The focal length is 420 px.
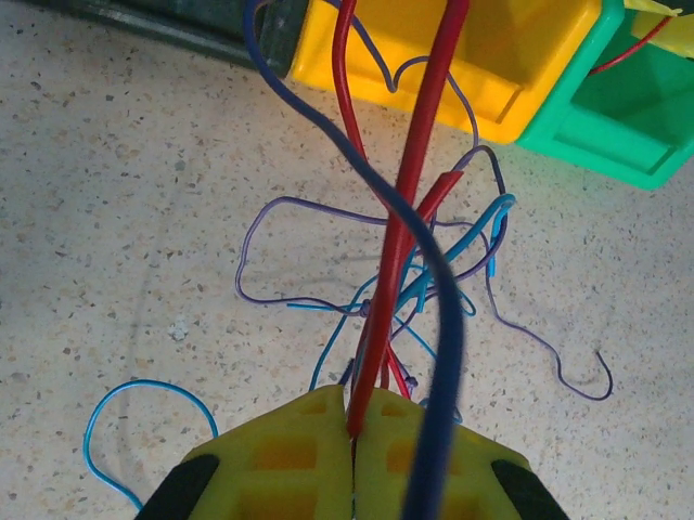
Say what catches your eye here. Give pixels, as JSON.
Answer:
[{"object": "dark blue cable", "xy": [450, 325]}]

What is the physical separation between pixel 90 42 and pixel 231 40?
58 millimetres

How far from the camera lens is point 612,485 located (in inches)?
10.21

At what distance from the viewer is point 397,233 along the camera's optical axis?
65mm

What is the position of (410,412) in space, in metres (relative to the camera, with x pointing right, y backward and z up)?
(0.012, -0.079, -0.029)

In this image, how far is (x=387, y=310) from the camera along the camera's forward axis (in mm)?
68

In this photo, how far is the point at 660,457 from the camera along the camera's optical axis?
0.279m

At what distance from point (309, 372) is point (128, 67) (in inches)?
6.14

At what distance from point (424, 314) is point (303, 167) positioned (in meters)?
0.098

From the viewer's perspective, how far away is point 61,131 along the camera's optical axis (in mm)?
168

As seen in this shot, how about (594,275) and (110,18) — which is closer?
(110,18)

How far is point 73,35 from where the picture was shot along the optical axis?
0.569ft

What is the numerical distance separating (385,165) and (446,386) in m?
0.191

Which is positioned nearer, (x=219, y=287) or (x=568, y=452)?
(x=219, y=287)

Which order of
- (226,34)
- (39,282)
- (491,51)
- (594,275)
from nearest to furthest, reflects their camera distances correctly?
(39,282), (226,34), (491,51), (594,275)

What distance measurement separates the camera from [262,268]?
19.2 cm

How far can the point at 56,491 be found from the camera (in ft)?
0.500

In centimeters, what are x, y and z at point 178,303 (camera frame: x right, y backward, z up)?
(-7.1, -17.7, -1.9)
